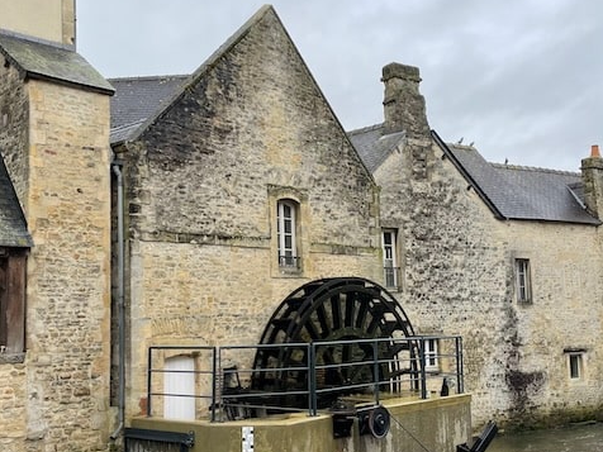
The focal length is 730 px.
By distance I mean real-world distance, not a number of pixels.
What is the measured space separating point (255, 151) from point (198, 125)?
1.18 metres

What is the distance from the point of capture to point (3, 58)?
9880mm

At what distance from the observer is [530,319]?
1711 cm

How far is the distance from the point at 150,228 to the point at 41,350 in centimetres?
225

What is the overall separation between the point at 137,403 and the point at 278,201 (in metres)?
4.17

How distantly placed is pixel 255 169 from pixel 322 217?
1.73 meters

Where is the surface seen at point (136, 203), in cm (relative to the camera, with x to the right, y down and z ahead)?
(-227, -31, 1007)

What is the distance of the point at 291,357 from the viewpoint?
36.8ft

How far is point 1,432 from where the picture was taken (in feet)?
27.6

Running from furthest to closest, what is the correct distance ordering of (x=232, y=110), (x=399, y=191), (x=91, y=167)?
(x=399, y=191) > (x=232, y=110) > (x=91, y=167)

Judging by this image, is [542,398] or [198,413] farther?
[542,398]

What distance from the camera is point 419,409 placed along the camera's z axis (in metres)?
10.6

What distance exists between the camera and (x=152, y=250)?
399 inches

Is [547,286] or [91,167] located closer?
[91,167]

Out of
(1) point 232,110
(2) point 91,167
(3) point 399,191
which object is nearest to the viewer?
(2) point 91,167

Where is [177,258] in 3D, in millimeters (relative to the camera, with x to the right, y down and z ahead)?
(-1768, 475, 10474)

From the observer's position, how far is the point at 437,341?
15.7 metres

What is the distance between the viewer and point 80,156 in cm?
949

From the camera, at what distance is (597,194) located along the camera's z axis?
62.9 ft

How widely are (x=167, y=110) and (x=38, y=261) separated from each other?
2976 millimetres

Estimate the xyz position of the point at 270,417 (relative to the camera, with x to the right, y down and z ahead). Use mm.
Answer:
(-451, 2776, 10500)

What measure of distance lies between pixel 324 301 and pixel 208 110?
3398 millimetres
